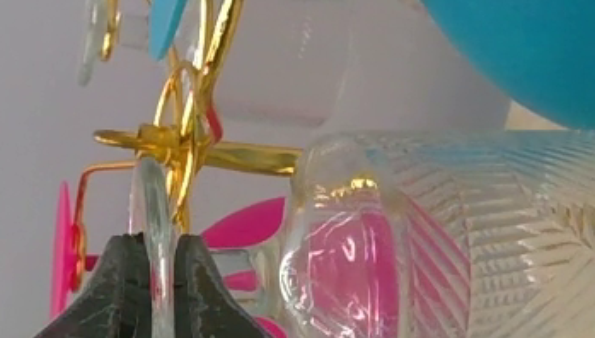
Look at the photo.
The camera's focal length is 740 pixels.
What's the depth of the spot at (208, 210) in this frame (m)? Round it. I'd estimate 0.59 metres.
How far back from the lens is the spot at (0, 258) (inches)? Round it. 21 inches from the camera.
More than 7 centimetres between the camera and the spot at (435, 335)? Yes
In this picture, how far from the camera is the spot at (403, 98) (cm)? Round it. The spot at (403, 98) sits about 63 centimetres away.
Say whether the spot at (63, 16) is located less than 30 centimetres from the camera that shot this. No
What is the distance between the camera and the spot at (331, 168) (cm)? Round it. Depth: 17 centimetres.
